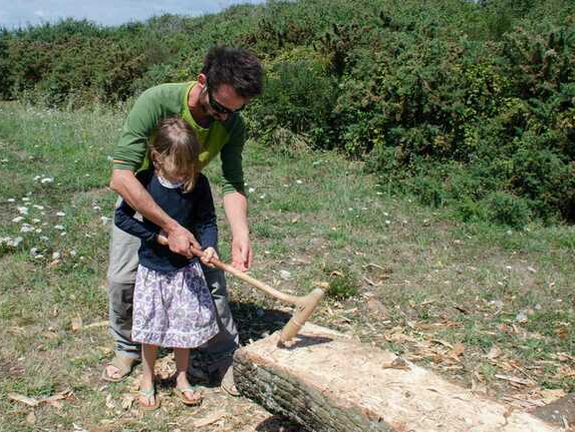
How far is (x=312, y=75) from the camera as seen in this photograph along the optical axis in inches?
321

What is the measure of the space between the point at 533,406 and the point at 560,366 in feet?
1.74

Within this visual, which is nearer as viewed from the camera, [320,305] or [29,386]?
[29,386]

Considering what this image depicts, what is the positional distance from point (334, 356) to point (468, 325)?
5.56ft

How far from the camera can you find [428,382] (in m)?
2.74

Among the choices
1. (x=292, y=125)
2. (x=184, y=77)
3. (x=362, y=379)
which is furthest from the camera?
(x=184, y=77)

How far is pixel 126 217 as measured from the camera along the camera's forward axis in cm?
309

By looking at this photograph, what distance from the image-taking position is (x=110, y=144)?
820cm

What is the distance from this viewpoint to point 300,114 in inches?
315

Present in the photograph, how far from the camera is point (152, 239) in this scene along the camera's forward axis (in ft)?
10.0

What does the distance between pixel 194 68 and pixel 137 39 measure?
224 inches

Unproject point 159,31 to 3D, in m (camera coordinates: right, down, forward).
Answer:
(-3.53, -5.10, 17.53)

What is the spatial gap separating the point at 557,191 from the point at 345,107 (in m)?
2.68

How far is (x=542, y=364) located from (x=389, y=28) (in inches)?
258

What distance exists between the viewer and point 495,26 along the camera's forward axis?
9.67 metres

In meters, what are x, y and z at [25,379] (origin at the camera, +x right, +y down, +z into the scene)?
(-1.44, 0.90, 3.49)

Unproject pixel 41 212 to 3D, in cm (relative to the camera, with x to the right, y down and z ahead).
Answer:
(-225, -4, 582)

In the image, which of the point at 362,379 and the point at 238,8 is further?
the point at 238,8

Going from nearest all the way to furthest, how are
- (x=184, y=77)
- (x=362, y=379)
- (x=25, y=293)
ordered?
(x=362, y=379) < (x=25, y=293) < (x=184, y=77)

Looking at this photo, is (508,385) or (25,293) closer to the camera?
(508,385)

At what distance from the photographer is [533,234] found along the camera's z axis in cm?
588

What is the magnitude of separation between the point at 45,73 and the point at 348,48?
6.58m

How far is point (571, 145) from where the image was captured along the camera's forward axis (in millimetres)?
6221
